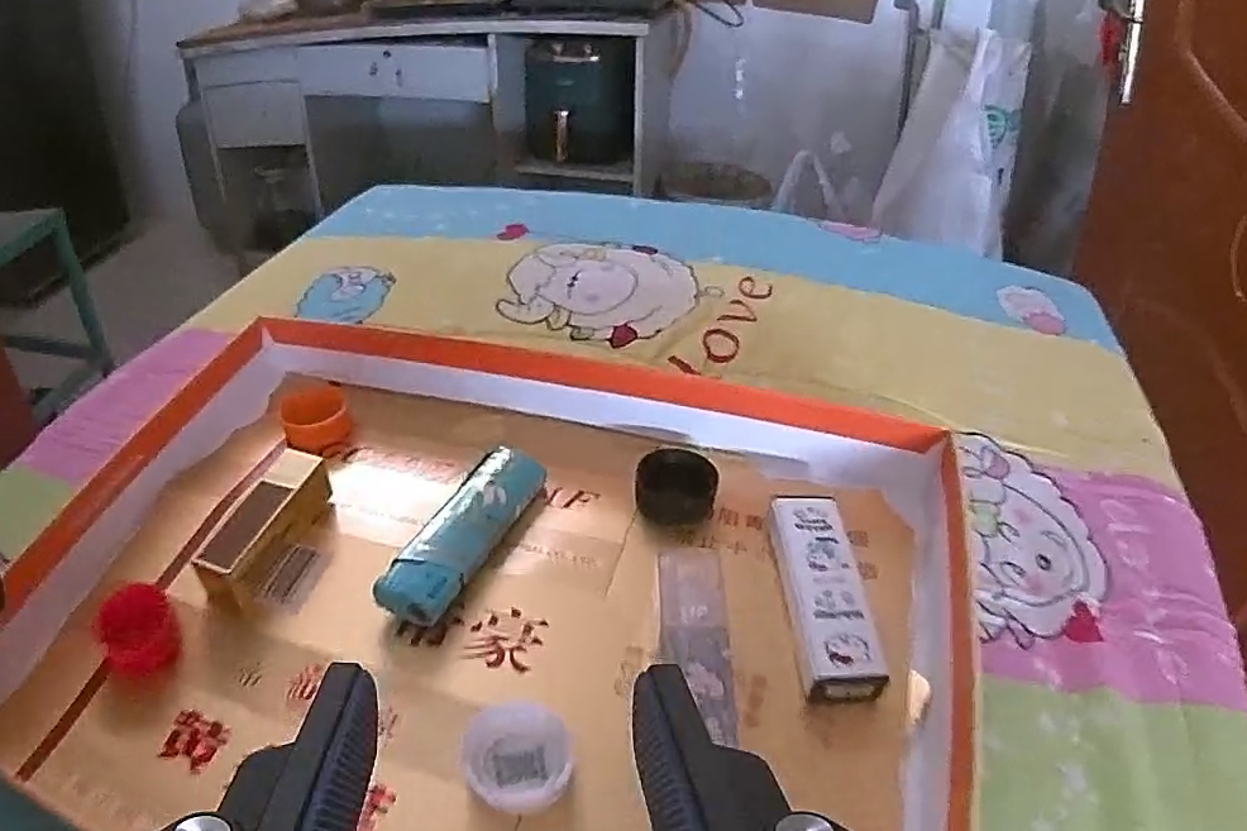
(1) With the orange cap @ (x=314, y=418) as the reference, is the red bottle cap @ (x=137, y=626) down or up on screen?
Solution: down
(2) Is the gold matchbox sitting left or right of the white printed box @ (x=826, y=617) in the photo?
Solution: left
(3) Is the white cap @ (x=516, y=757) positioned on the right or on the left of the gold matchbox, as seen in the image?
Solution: right
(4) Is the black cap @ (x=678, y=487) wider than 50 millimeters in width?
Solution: no
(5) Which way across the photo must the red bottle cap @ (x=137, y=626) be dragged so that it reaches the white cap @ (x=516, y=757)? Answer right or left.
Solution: right
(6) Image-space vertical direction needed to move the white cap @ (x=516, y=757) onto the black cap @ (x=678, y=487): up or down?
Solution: up
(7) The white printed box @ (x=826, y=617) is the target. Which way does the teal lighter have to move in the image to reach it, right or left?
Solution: right
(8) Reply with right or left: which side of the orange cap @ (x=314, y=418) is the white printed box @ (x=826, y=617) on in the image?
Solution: right
